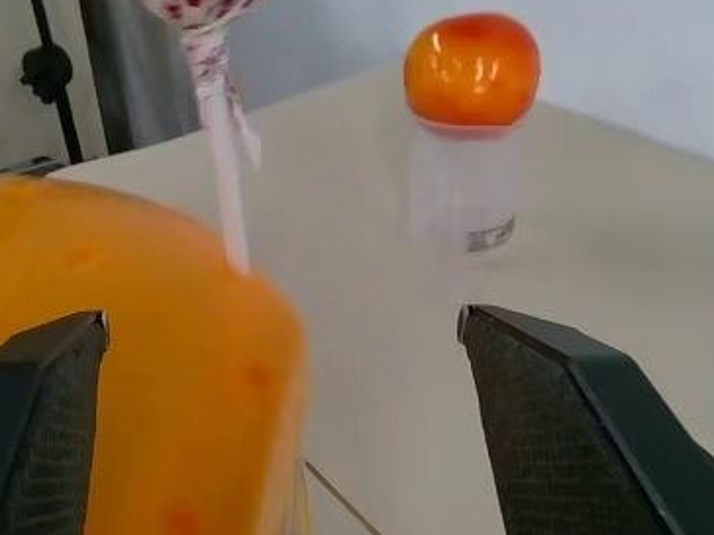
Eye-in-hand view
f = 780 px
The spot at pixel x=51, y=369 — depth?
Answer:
I'd estimate 7.6 cm.
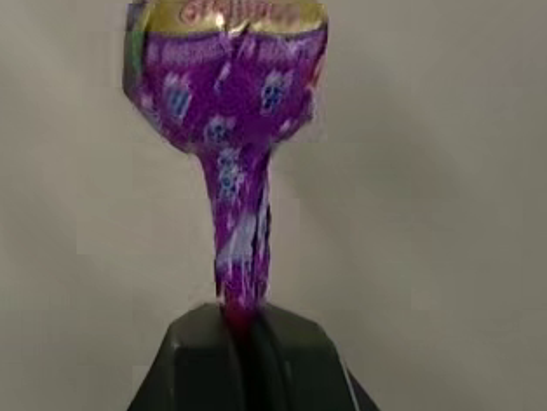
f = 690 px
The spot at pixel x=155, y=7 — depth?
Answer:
I'd estimate 9.7 cm.
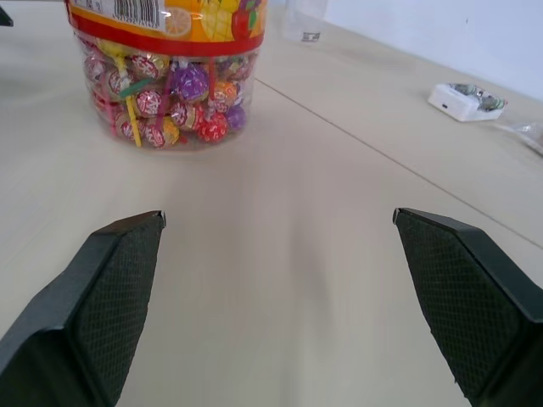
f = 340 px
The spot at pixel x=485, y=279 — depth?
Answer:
I'd estimate 6.3 cm.
